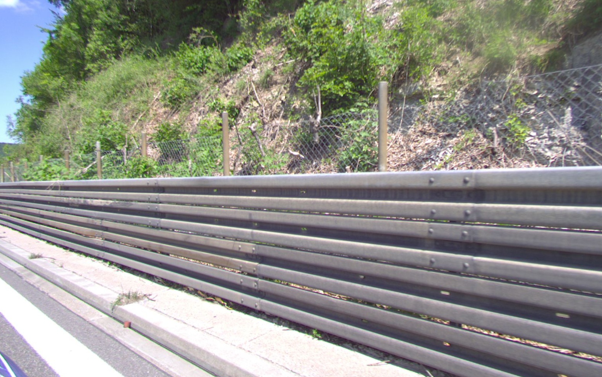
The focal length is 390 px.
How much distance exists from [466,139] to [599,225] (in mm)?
3825

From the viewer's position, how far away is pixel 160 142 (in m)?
10.2

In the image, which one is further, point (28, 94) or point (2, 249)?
point (28, 94)

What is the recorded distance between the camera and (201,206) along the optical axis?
443 centimetres

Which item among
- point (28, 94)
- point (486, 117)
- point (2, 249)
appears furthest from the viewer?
point (28, 94)

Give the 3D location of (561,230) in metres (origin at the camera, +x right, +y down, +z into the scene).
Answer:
(1.35, 0.21, 1.96)

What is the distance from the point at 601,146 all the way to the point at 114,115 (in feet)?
49.2

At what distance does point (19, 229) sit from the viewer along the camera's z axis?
35.1 feet

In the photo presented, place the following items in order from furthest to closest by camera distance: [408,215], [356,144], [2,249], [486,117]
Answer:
[2,249] > [356,144] > [486,117] > [408,215]

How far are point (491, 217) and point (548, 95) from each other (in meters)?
3.57

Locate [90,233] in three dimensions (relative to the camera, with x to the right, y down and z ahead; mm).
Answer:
(-3591, 736, 6774)

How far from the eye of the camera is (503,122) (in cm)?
519

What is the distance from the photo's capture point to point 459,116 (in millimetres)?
5689

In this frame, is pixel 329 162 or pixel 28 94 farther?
pixel 28 94

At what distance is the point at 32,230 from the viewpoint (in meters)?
10.0

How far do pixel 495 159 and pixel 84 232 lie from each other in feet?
22.3

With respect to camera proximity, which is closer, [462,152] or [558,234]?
[558,234]

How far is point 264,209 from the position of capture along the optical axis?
3.61 metres

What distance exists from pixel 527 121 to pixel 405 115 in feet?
6.44

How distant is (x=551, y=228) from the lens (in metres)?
1.98

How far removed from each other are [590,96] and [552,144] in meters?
0.68

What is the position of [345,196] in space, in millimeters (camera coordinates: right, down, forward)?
(341, 60, 2947)

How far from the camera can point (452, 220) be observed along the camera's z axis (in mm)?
2372
